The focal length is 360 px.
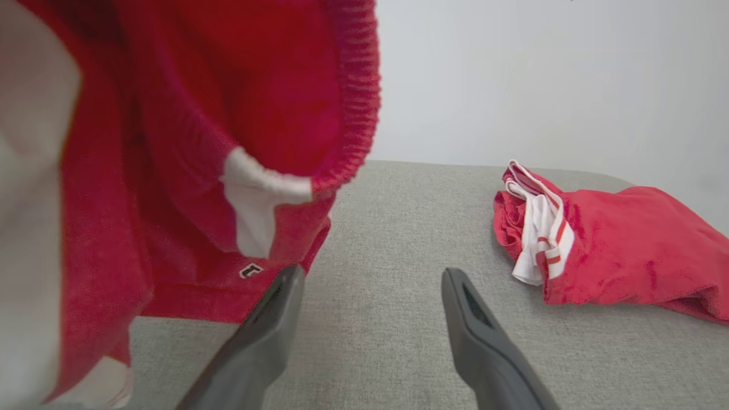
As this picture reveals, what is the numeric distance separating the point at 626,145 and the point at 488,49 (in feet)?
1.018

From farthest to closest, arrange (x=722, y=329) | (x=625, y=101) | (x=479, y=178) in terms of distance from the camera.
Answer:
(x=625, y=101) → (x=479, y=178) → (x=722, y=329)

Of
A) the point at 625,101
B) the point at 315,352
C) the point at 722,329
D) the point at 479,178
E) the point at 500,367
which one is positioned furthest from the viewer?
the point at 625,101

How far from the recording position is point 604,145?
2.025 ft

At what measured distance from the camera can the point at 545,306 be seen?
22.8 centimetres

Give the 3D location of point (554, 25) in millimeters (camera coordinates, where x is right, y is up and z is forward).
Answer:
(288, 273, 536)

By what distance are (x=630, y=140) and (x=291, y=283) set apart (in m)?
0.724

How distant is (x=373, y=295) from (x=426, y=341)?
46 millimetres

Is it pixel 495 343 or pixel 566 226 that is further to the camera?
pixel 566 226

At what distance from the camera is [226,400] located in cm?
6.4

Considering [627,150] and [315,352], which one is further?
[627,150]

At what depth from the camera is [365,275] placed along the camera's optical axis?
0.806 feet

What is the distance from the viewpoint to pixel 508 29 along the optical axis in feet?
1.782

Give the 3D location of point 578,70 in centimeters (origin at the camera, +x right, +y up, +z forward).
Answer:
(34.3, 21.6, 56.2)

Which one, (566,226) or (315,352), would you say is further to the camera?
(566,226)

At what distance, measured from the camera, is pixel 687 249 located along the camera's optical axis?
221mm

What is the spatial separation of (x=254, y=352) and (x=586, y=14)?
25.80 inches

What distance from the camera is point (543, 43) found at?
0.548 m

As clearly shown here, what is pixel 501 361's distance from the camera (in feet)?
0.230

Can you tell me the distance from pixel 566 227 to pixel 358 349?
0.512 feet

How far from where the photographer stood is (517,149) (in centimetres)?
63.2

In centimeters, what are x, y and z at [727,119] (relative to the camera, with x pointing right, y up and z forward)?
(63.0, 15.0, 57.7)

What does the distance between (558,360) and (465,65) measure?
1.617 ft
